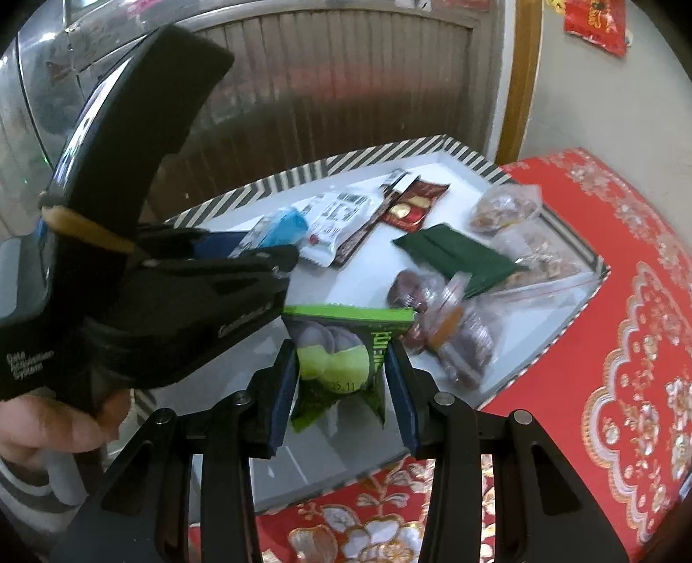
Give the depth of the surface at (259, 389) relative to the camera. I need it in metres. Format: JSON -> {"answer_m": 0.081}
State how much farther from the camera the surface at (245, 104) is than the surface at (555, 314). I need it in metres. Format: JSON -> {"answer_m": 0.117}
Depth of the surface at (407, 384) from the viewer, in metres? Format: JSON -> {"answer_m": 0.085}
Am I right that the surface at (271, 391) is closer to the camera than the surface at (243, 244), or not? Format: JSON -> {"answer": true}
